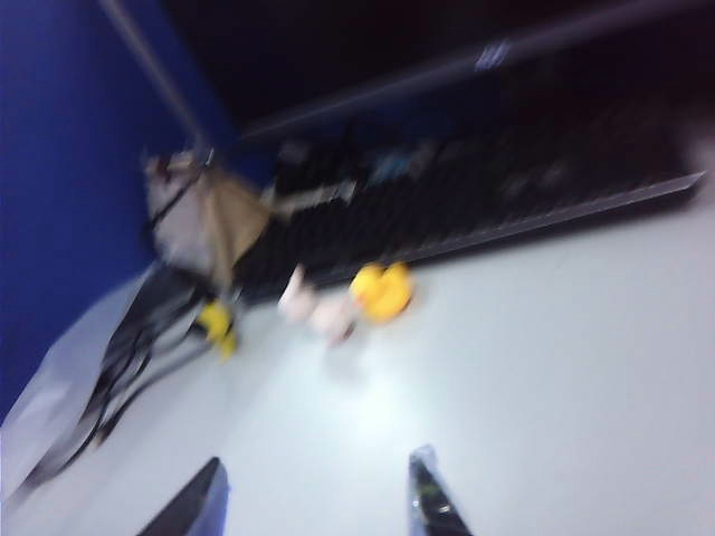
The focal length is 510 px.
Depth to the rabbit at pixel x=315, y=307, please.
0.422 metres
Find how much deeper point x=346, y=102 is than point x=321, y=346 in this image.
0.082 metres
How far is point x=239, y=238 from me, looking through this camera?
0.600 metres
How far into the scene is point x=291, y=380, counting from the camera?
0.412 metres
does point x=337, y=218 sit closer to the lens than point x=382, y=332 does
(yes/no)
no
